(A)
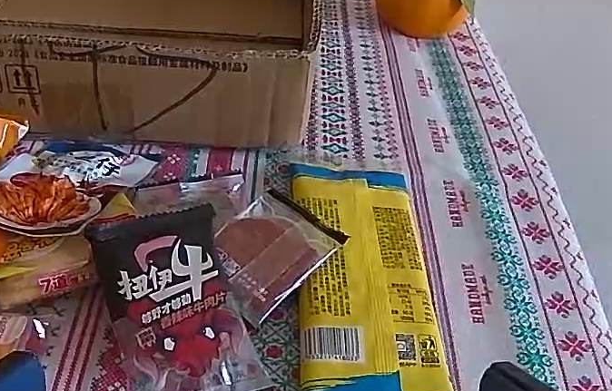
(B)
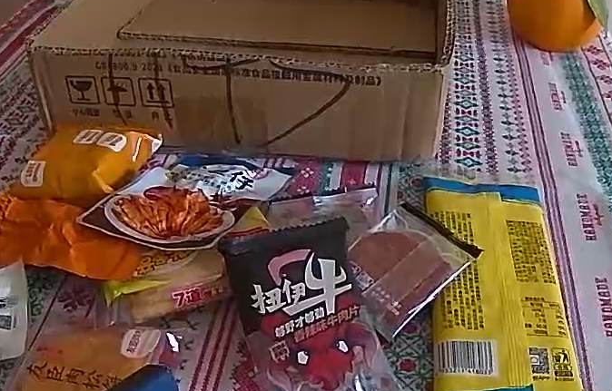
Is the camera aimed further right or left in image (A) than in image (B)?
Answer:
right
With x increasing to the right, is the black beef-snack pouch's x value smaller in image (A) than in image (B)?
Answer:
yes
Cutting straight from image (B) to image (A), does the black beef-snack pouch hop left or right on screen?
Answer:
left
